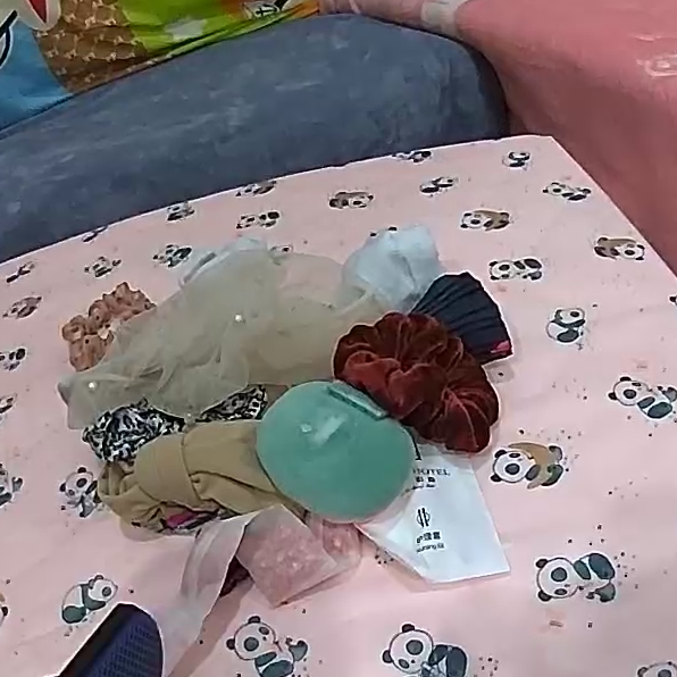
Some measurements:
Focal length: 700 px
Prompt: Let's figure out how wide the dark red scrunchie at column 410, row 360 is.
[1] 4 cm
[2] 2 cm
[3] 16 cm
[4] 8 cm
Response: 4

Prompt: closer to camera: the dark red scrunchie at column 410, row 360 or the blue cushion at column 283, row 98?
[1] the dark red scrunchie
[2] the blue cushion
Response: 1

